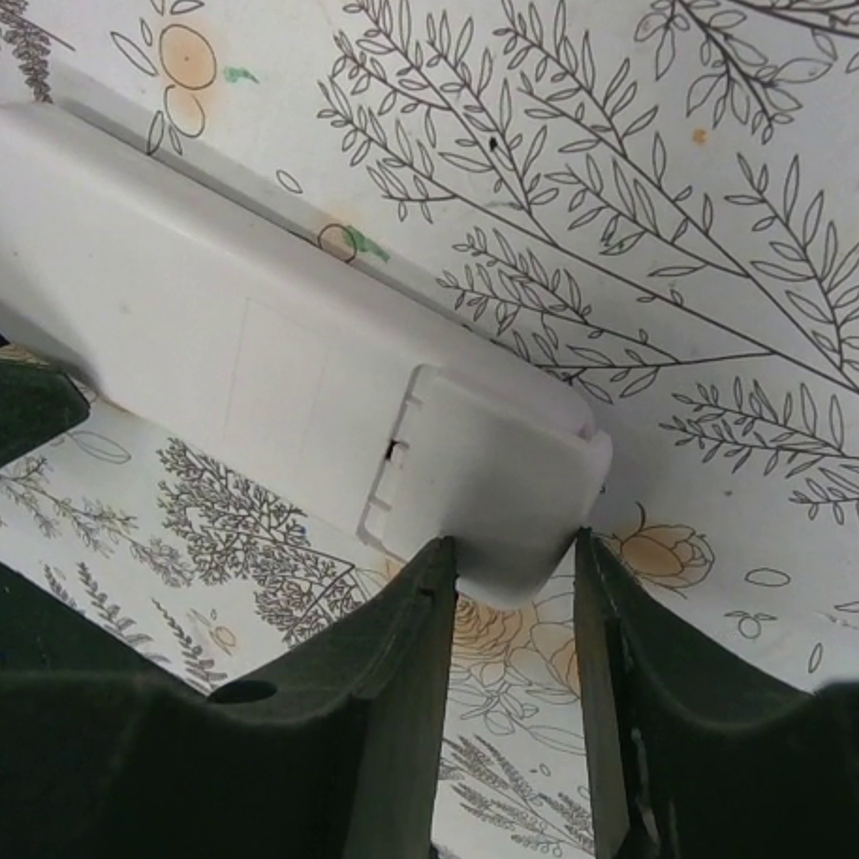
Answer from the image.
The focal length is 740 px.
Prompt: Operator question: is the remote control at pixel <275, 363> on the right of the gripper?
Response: no

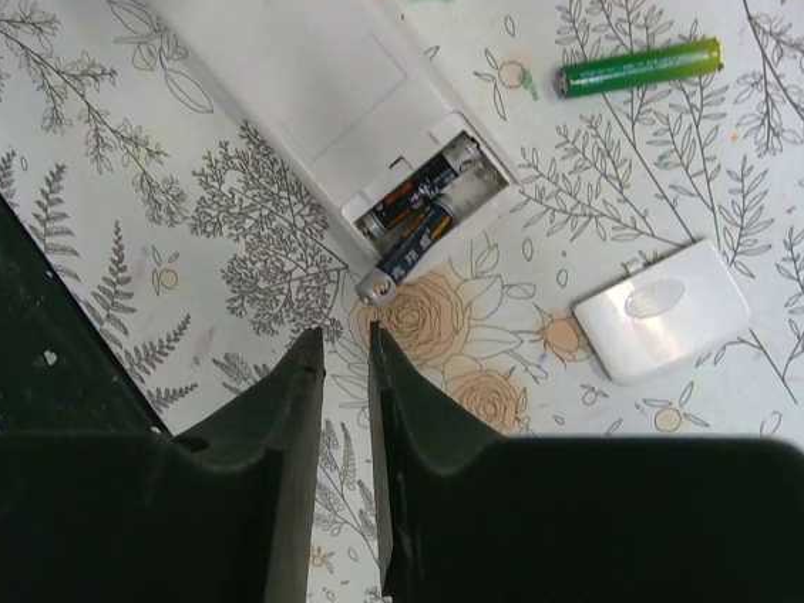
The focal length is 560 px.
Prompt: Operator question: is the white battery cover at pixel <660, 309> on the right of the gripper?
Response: yes

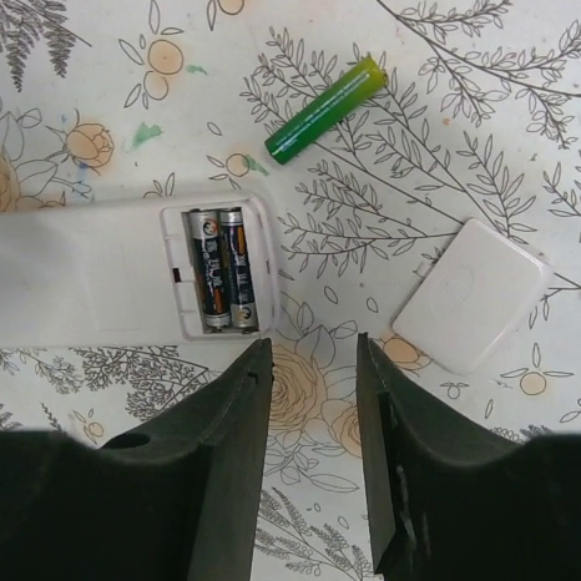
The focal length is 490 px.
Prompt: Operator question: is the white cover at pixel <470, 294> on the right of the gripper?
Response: yes

